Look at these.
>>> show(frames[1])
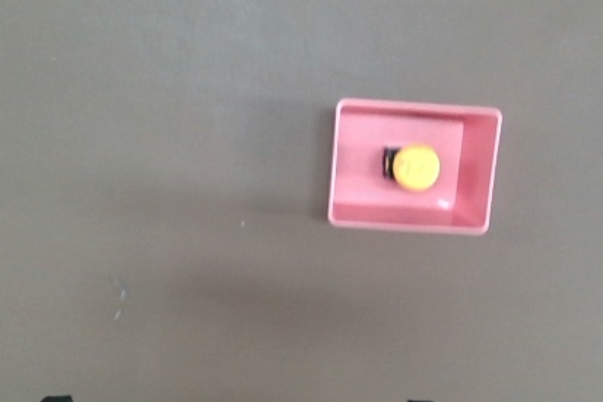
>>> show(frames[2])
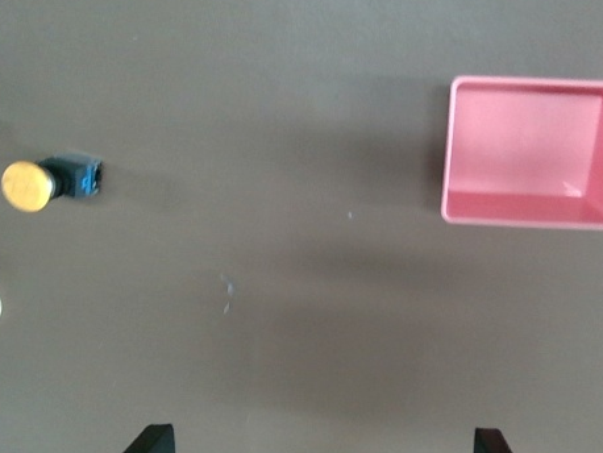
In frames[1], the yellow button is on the right.
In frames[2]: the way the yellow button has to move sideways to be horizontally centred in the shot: right.
